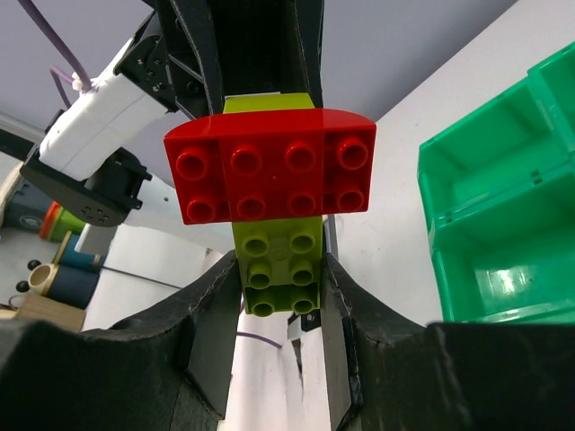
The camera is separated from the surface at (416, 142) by 58 cm.
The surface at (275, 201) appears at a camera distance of 11 cm.
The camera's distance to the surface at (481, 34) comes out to 56 cm.
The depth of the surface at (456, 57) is 58 cm.
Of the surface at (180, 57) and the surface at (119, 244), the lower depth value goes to the surface at (180, 57).
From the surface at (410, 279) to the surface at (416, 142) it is 23 cm.
